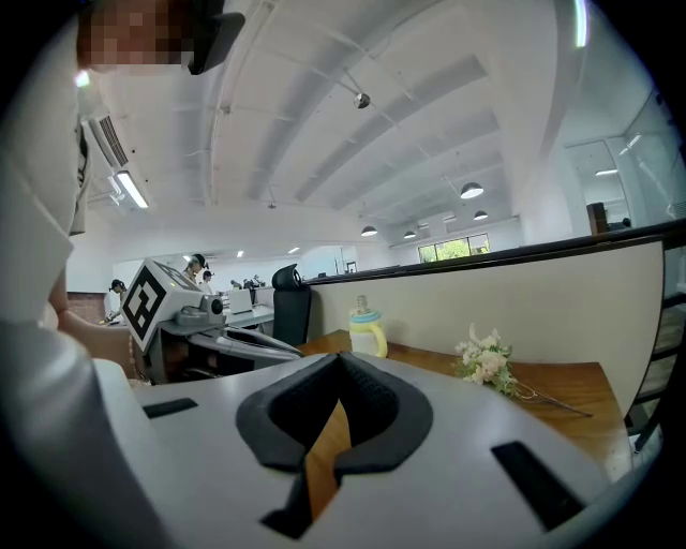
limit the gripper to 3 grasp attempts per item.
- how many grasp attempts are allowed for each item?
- up to 3 grasp attempts are allowed per item.
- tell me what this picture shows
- a fisheye view from a gripper in a bright open office, with a bottle and some flowers on a wooden table ahead and a few people in the background.
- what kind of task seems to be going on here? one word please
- tidying
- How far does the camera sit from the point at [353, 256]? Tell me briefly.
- Somewhere near 5.60 m.
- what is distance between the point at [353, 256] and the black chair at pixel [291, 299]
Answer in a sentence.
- That's roughly 4.66 m.
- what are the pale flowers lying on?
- the pale flowers are lying on a wooden table.
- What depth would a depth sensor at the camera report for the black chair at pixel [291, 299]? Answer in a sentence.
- It's 1.06 m away.
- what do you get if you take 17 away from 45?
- it's 28
